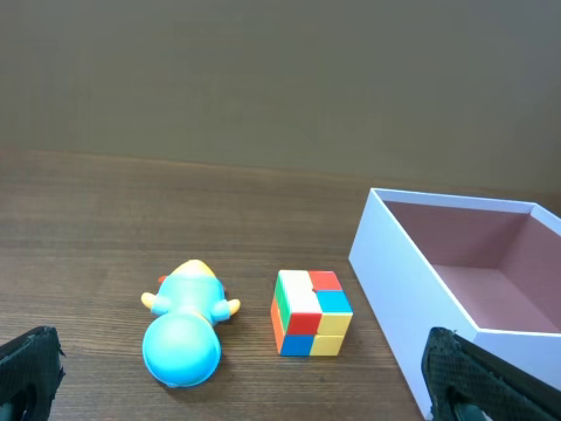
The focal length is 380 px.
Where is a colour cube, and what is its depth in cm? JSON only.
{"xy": [313, 310], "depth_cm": 28.2}
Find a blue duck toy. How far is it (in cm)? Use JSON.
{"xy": [181, 339], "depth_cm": 25.0}
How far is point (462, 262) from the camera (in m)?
0.439
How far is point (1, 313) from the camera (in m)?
0.306
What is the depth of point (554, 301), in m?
0.373
